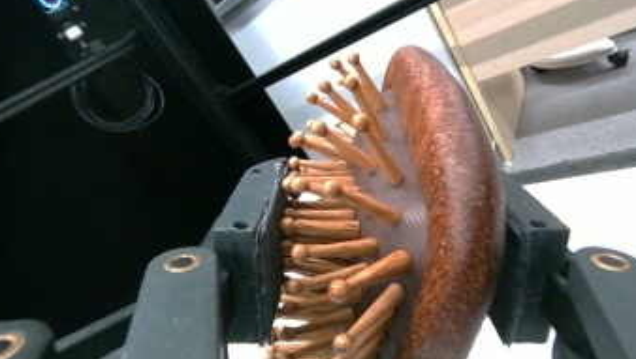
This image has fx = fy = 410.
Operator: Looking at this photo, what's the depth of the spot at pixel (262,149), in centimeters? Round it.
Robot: approximately 152 cm
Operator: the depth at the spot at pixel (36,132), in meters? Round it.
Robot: approximately 1.18 m
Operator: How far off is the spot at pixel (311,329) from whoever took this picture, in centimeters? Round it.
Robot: approximately 9 cm
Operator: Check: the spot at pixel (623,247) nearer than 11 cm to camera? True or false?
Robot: false
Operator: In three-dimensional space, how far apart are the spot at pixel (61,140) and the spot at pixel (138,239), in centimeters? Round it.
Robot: approximately 38 cm
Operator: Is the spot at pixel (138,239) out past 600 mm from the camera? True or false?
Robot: true
